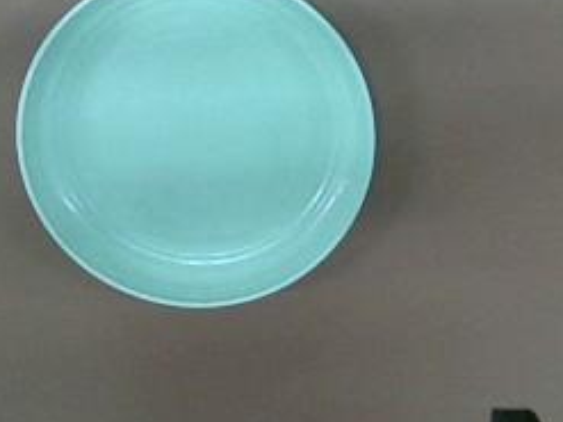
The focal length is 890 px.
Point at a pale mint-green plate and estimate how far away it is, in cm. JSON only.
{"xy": [197, 128], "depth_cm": 50.9}
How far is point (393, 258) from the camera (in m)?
0.535
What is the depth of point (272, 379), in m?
0.551
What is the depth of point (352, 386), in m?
0.554
